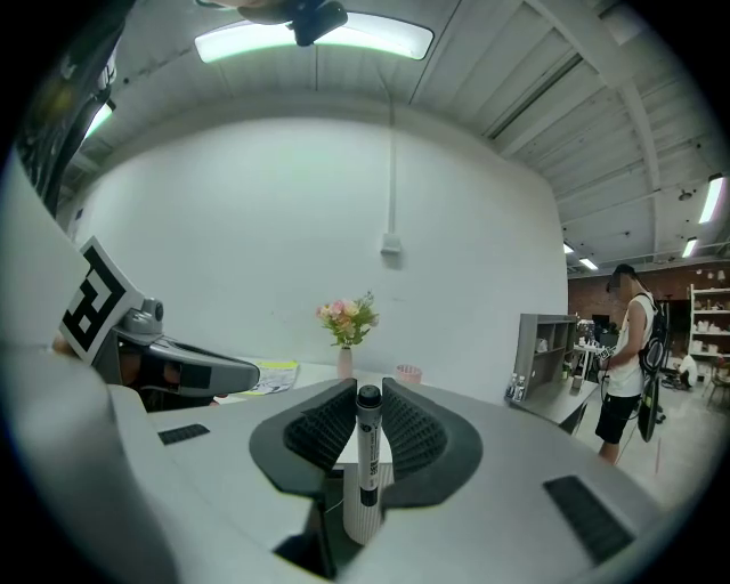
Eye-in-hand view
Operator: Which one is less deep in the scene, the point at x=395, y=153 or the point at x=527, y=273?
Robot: point at x=395, y=153
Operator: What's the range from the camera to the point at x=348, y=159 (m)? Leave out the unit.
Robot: 0.821
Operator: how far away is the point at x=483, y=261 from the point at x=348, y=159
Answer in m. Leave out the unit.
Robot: 1.008
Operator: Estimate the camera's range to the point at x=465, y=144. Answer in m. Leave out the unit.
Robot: 1.000
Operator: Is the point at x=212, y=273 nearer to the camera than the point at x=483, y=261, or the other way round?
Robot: point at x=212, y=273
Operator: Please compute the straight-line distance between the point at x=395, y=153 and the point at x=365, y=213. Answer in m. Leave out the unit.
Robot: 0.484
